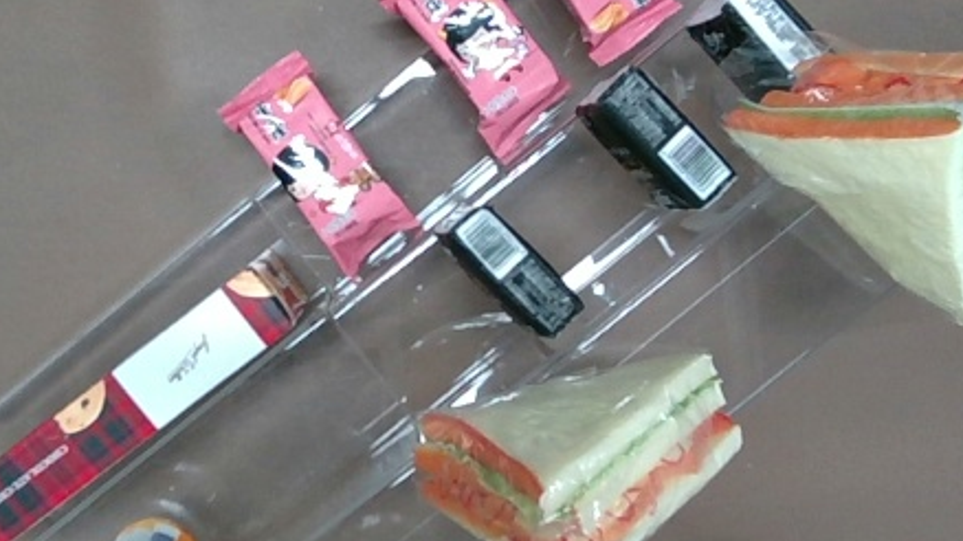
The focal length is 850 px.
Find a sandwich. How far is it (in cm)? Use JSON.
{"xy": [552, 469], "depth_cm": 30.5}
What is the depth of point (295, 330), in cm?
54.5
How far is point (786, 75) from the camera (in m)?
0.398
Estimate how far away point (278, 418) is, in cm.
55.3
